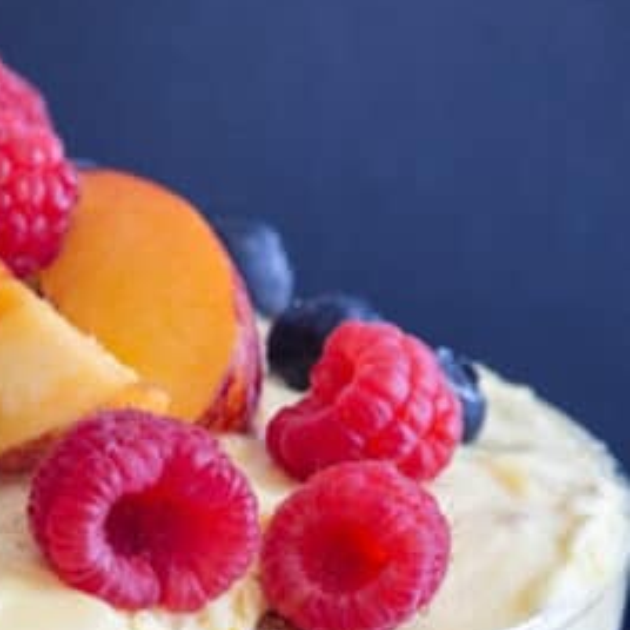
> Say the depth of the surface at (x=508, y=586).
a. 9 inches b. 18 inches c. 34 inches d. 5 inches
b
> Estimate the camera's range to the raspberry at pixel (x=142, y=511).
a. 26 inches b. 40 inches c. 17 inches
c
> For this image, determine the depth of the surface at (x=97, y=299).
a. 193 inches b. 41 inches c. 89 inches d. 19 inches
d
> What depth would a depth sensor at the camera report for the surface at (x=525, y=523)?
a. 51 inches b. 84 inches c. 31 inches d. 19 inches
d
